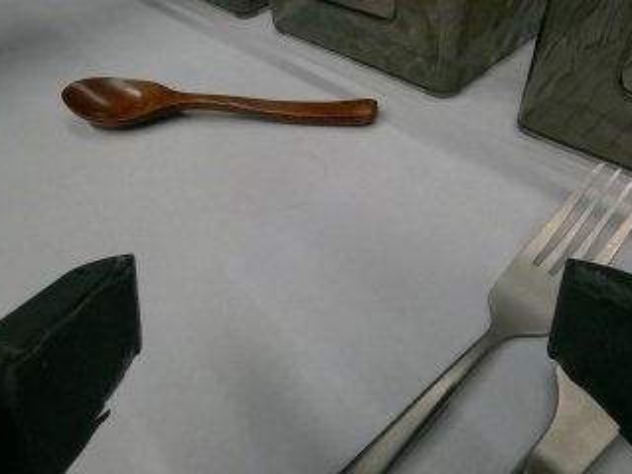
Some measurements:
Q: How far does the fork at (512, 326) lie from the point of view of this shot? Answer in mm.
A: 137
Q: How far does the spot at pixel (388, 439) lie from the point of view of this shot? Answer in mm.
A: 121
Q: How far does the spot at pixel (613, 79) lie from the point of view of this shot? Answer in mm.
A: 157
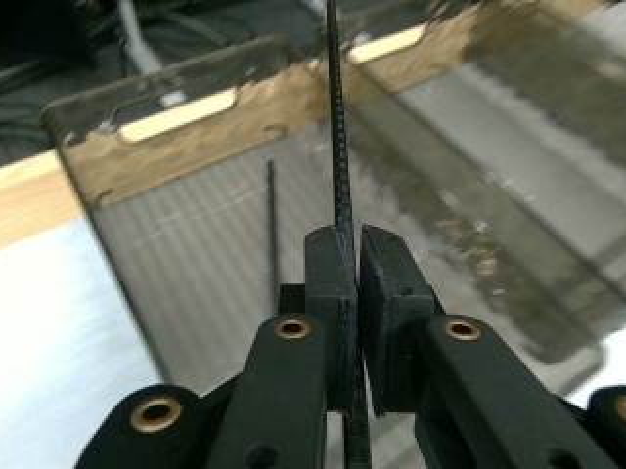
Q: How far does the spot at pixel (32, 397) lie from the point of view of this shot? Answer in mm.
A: 220
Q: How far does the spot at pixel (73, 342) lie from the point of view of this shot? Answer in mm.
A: 236
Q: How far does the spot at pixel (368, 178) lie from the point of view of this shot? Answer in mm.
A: 264
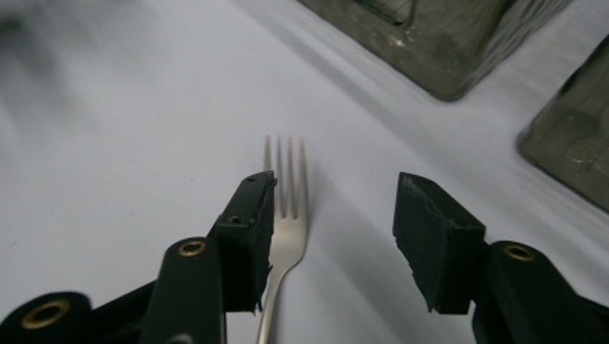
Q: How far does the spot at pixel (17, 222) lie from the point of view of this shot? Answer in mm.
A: 185
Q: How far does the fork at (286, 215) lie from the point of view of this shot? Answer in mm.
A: 157
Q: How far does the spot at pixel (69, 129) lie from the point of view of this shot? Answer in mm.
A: 208
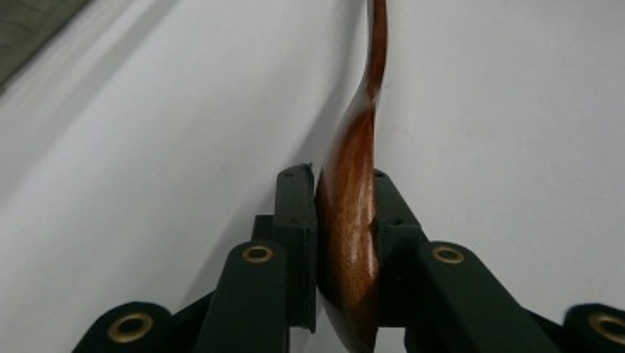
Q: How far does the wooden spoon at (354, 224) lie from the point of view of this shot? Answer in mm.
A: 78
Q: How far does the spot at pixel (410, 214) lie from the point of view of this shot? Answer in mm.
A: 82
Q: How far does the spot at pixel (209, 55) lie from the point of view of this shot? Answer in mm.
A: 150
